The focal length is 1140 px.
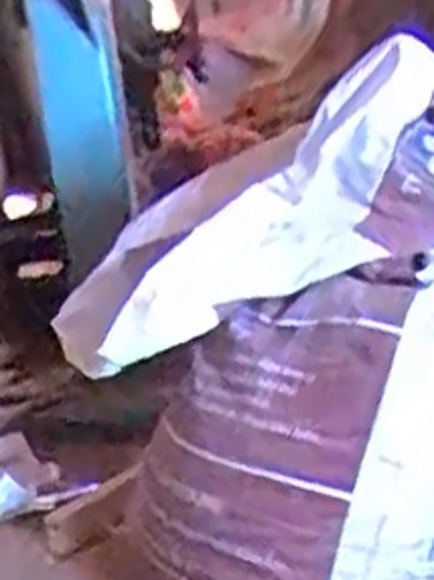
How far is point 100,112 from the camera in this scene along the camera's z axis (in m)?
1.333

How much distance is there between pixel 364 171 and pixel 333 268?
7.8 centimetres

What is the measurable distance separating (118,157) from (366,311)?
55.8 centimetres

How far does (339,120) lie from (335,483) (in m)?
0.274

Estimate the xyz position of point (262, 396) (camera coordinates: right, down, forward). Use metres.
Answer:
(0.035, 0.081, 0.866)

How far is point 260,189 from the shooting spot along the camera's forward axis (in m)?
0.957

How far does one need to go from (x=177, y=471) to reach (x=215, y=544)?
77 millimetres

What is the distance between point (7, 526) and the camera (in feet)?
3.911

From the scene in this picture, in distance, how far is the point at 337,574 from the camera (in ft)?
2.660

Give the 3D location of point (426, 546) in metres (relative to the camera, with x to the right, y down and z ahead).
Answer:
(0.159, 0.193, 0.848)

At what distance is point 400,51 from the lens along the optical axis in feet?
2.832

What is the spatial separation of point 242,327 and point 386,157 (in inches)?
6.66

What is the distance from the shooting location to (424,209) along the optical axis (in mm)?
929

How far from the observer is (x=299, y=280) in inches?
36.29

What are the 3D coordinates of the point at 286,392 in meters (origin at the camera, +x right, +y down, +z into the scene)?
(0.053, 0.077, 0.856)

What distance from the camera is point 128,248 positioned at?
3.433 feet

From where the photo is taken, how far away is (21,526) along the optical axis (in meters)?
1.198

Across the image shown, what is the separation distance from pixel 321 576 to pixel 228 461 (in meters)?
0.116
